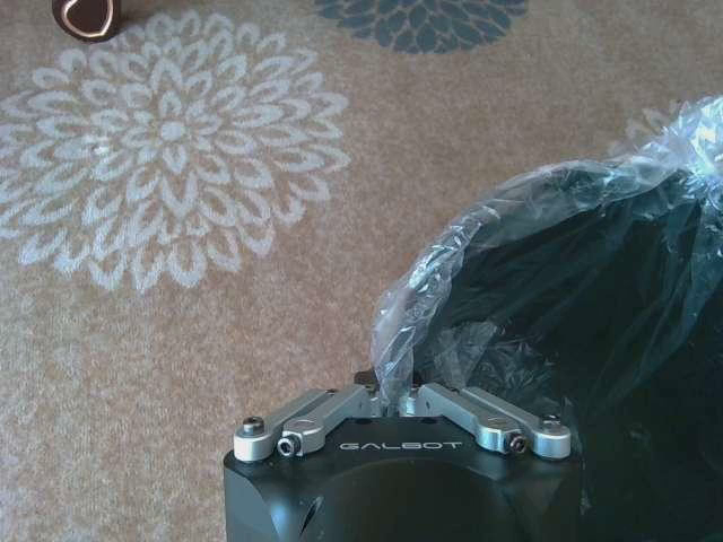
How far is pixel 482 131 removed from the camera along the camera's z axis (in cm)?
59.5

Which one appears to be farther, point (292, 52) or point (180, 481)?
point (292, 52)

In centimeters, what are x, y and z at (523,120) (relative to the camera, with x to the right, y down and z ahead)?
(22.0, -21.5, 60.7)

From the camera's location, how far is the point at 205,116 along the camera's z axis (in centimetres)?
58.2

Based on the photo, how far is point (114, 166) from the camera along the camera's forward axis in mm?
543

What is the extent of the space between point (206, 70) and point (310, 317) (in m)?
0.394

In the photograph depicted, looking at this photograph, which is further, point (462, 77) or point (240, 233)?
point (462, 77)

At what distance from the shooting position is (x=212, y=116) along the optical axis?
1.911ft

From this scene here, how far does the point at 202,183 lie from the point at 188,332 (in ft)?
0.619

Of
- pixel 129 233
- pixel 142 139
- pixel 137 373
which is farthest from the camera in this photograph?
pixel 142 139

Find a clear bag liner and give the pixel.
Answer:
(542, 259)

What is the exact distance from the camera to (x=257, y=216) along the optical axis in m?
0.524

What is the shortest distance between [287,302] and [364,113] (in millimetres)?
285

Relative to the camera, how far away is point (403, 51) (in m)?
0.649

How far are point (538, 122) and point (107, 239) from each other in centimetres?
56.7

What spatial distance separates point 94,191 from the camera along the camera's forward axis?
0.527m

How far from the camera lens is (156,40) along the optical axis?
635 mm

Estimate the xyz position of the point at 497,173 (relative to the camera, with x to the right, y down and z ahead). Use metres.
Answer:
(0.172, -0.133, 0.568)
